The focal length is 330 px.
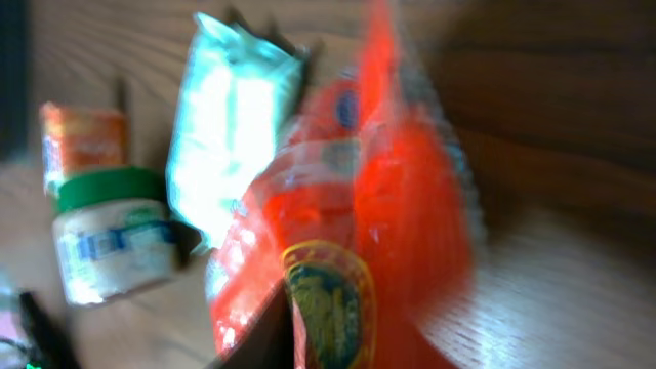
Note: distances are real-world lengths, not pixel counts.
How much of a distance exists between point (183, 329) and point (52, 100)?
0.35 metres

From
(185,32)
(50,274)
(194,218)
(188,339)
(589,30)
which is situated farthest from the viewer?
(50,274)

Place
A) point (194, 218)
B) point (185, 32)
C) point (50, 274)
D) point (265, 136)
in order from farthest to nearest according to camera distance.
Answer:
1. point (50, 274)
2. point (185, 32)
3. point (194, 218)
4. point (265, 136)

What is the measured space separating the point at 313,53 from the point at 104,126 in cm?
21.5

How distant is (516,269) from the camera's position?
11.7 centimetres

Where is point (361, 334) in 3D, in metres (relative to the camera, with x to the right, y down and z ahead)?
(0.008, 0.034, 0.074)

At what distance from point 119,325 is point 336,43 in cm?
36.8

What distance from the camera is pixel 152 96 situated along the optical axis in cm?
26.3

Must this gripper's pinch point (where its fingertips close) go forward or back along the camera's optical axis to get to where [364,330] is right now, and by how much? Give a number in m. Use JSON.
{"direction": "back", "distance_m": 0.020}

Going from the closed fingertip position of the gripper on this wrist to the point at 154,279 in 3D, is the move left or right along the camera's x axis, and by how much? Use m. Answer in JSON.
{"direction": "left", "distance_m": 0.114}

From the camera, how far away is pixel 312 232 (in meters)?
0.09

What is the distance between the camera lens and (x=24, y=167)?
1.752 feet

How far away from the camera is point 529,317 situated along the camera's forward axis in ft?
0.38

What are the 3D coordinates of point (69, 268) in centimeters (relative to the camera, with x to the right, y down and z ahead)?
(-16.6, 5.5, 21.3)

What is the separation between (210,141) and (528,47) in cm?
15.3

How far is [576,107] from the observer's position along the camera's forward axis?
0.10m

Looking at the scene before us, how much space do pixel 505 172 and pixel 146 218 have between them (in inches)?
8.58

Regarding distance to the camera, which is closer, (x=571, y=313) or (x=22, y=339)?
(x=571, y=313)

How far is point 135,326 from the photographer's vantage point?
32.4cm

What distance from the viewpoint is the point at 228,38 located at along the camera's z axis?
0.18 m

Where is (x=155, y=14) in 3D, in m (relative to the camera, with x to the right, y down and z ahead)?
(-0.128, -0.127, 0.249)

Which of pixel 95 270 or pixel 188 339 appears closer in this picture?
pixel 95 270

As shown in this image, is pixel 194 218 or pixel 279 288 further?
pixel 194 218

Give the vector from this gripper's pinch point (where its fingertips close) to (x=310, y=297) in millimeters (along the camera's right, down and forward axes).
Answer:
(-3, -8, -17)

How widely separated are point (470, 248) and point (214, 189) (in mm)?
134

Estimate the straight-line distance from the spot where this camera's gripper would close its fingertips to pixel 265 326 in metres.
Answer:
0.03

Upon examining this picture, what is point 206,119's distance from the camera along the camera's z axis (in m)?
0.18
